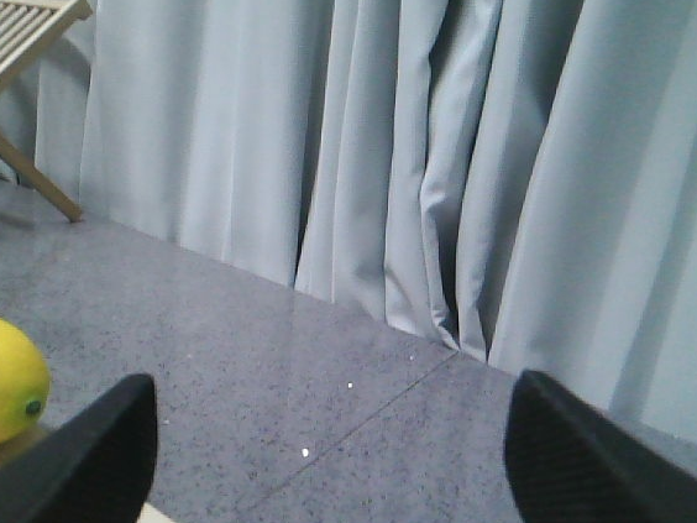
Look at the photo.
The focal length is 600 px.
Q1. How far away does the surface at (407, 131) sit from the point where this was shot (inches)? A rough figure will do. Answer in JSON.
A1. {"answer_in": 21}

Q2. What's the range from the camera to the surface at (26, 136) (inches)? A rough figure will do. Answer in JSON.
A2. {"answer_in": 34}

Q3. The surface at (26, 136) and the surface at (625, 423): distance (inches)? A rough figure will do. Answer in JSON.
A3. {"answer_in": 33}

